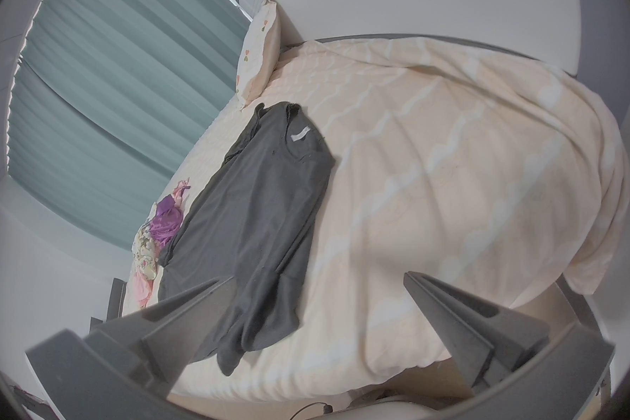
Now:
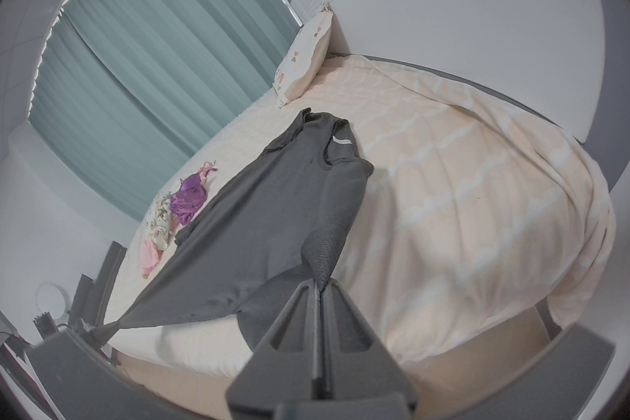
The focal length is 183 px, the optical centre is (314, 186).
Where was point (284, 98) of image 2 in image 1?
[243, 100]
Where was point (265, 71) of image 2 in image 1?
[228, 78]
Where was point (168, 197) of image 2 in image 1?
[147, 224]
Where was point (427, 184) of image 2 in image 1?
[388, 160]
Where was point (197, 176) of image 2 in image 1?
[170, 197]
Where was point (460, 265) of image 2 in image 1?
[444, 260]
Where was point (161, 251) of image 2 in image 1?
[151, 280]
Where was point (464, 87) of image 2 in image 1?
[418, 41]
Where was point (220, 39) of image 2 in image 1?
[176, 55]
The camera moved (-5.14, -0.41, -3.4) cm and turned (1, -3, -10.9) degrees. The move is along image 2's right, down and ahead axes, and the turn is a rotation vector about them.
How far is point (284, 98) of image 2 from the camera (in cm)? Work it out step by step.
Match in image 1: (243, 100)
Lens distortion: too large to triangulate
Depth ≈ 66.3 cm
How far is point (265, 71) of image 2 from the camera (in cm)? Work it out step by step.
Match in image 1: (228, 78)
Lens distortion: too large to triangulate
Depth ≈ 141.8 cm
